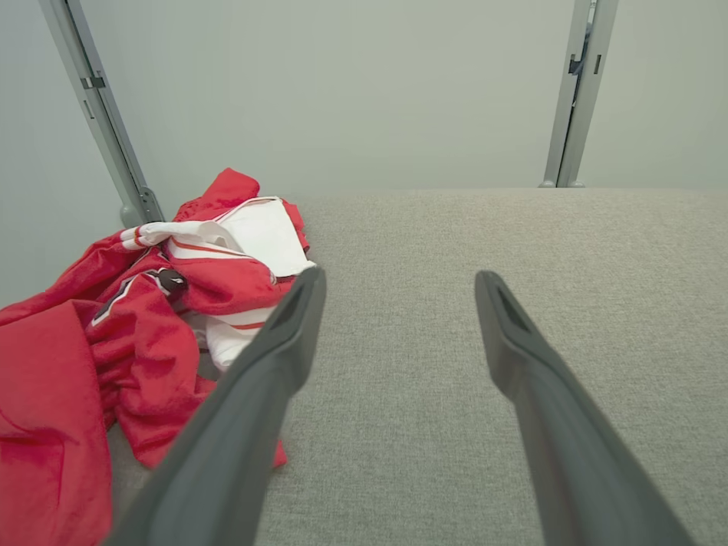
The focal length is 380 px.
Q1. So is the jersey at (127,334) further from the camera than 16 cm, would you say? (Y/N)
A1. Y

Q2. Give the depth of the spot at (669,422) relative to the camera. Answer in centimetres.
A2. ~20.8 cm

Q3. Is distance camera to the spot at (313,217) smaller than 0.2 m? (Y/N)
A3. N

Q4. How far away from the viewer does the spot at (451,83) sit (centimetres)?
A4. ~73.6 cm

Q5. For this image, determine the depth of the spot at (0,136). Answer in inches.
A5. ~22.4 in

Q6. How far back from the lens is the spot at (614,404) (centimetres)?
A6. ~22.1 cm

